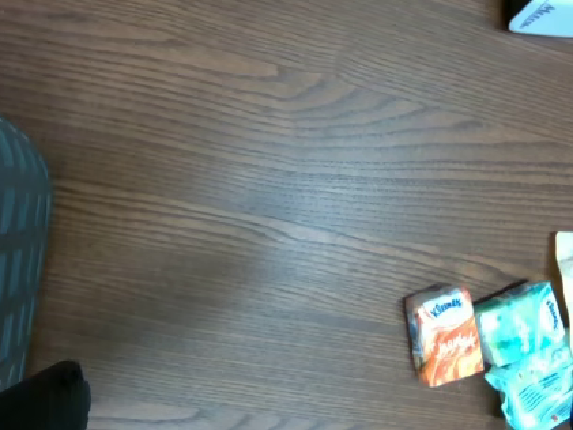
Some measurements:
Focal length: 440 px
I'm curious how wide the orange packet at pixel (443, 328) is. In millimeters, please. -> 55 mm
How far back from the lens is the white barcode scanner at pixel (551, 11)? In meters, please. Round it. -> 0.37 m
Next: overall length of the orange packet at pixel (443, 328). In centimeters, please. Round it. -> 8 cm
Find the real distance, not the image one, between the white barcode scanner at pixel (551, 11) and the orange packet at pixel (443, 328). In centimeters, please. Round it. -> 28 cm
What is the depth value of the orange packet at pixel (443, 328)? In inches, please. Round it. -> 14 in
